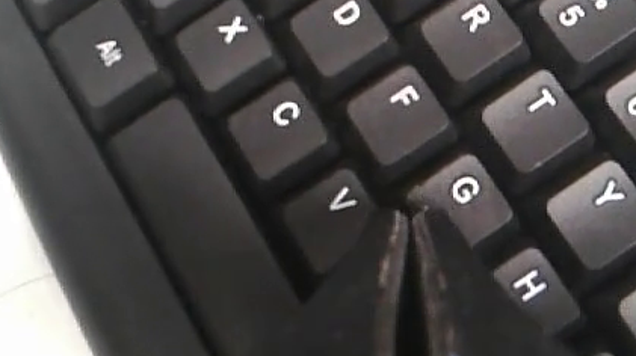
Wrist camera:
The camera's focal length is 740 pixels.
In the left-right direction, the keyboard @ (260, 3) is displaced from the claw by 2.7 centimetres to the left.
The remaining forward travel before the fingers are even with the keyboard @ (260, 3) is 3.7 centimetres.
